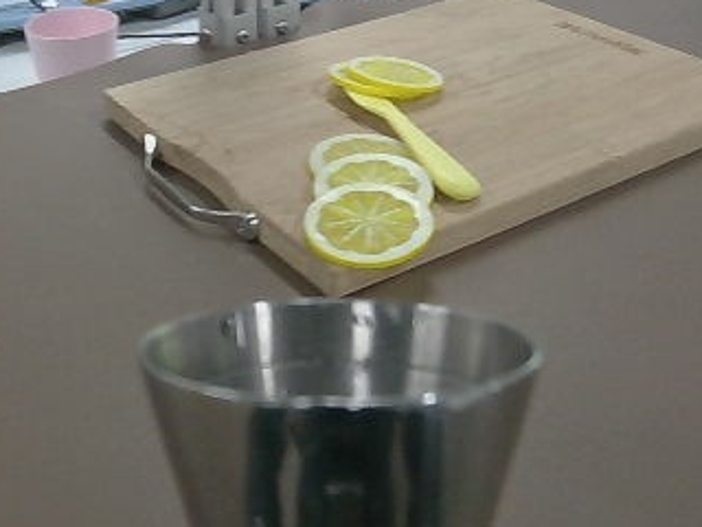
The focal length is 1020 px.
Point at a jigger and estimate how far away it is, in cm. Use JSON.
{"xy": [336, 435], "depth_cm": 9.9}
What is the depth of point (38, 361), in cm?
42.3
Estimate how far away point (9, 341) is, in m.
0.436
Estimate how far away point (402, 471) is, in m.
0.101
